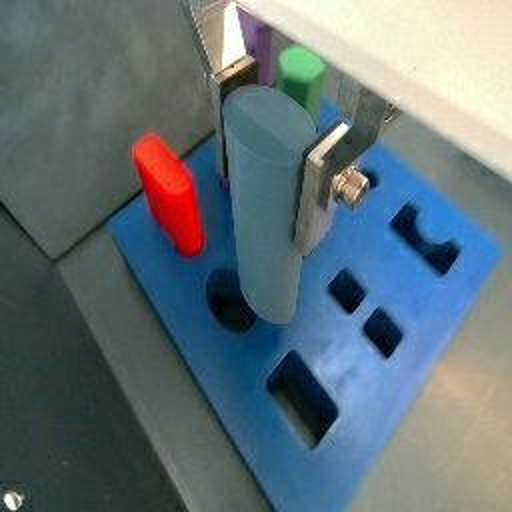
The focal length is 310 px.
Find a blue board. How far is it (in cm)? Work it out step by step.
Location: (393, 281)
Edge pixels: (195, 375), (461, 212)
Size in the image = √((461 - 195)² + (375 - 212)²) = 312 px
Real size ≈ 23.7 cm
Distance from the camera = focal length × real size / size in the image = 310 × 23.7 / 312 = 23.5 cm
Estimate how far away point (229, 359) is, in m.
0.212
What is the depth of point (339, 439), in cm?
19.1
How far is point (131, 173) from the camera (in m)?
0.329
